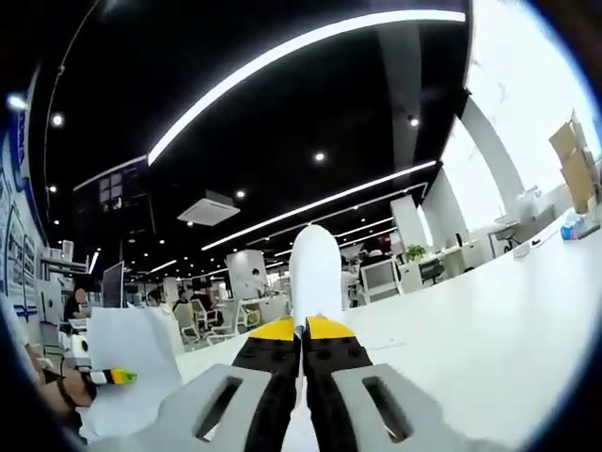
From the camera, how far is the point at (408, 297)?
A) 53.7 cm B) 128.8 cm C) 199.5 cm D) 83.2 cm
D
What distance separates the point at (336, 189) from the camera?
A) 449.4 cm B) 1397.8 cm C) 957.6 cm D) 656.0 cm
A
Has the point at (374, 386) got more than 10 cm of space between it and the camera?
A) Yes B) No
B
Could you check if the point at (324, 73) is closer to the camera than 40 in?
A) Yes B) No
B
